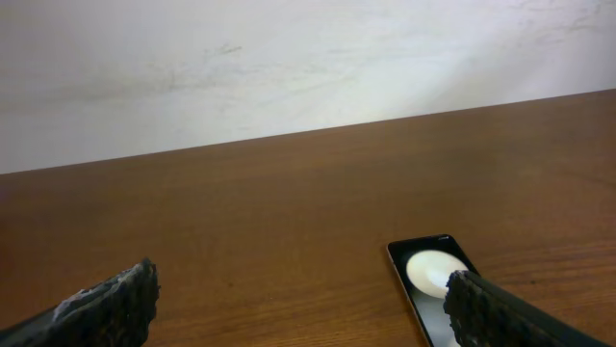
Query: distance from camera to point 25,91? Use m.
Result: The camera is separated from point 25,91 by 0.525m.
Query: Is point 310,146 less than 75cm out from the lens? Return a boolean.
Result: True
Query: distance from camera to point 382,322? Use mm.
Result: In this image, the depth of point 382,322 is roughly 261mm.
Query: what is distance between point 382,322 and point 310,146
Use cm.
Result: Going straight from point 382,322 to point 310,146 covers 35.2cm.
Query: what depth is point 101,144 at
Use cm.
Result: In this image, the depth of point 101,144 is roughly 58.4cm.
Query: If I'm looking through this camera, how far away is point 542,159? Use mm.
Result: Point 542,159 appears at a camera distance of 451mm.
